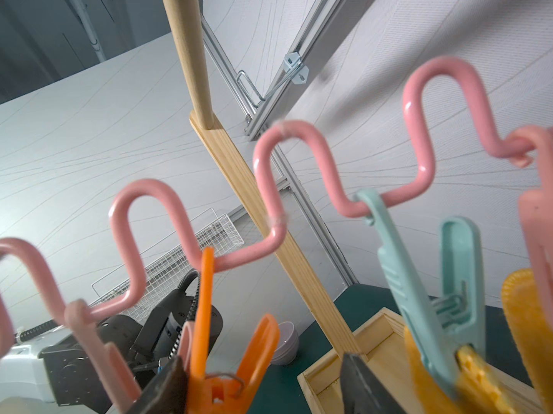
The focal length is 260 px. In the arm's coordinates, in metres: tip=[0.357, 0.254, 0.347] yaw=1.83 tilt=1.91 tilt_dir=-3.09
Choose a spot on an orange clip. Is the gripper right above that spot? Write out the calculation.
Orange clip: pixel (203, 316)
Spot straight below the gripper: (260, 370)
Gap right in the image ≈ -0.009 m
Gap up in the image ≈ -0.002 m
Image right, in the arm's axes = (cos(yaw), sin(yaw)) = (cos(1.83), sin(1.83)) = (-0.256, 0.967)
Image up, in the arm's axes = (-sin(yaw), cos(yaw)) = (-0.967, -0.256)
Move = gap right × image right + gap up × image up = -0.009 × (-0.256, 0.967) + (-0.002) × (-0.967, -0.256) = (0.004, -0.008) m
Goal = tip + move = (0.357, 0.254) + (0.004, -0.008) = (0.361, 0.246) m
Distance to move = √(0.004² + (-0.008)²) = 0.009 m
Lined up (within 0.02 m)? 0.009 < 0.02, so yes
